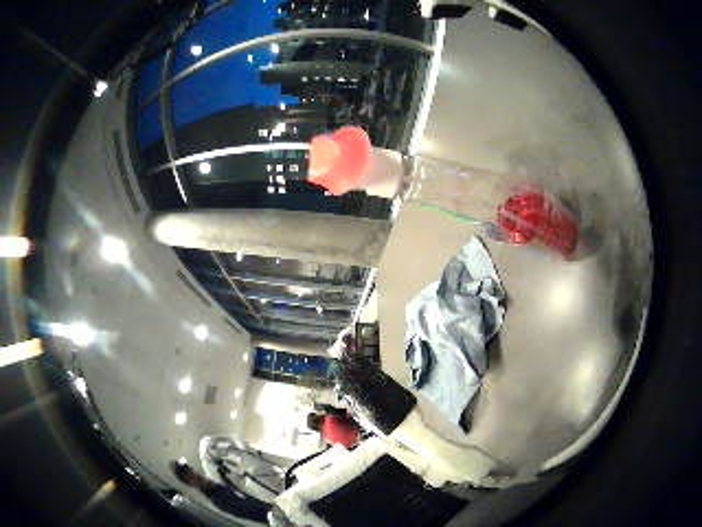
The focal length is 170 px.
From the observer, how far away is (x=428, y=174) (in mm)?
90

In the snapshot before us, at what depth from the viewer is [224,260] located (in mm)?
3128

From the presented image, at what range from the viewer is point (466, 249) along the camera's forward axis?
28.1cm

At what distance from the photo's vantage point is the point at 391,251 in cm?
78.6

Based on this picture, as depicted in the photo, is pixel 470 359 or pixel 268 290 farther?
pixel 268 290

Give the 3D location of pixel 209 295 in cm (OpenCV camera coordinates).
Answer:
(-360.1, 89.9, 344.7)

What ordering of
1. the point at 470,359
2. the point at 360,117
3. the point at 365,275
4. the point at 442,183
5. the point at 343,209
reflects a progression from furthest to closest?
the point at 365,275
the point at 343,209
the point at 360,117
the point at 470,359
the point at 442,183

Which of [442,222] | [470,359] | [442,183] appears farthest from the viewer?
[442,222]

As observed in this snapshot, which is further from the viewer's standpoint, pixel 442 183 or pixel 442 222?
pixel 442 222

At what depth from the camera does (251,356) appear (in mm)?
5477

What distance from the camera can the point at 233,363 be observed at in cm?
427.1

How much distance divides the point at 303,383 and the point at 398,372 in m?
6.692

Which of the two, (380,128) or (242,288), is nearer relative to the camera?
(380,128)

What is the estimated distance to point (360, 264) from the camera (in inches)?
77.39

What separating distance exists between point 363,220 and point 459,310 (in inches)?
68.76

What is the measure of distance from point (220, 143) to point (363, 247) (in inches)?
100.75

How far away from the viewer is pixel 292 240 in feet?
5.716

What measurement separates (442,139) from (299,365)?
292.09 inches

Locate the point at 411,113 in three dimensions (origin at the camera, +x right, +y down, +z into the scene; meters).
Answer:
(0.633, -1.502, 1.271)

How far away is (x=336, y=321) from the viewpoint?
4974 mm

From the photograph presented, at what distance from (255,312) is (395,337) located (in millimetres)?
5261

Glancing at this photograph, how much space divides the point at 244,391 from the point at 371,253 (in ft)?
23.228

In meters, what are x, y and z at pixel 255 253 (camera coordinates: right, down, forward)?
(-1.158, -0.085, 1.898)
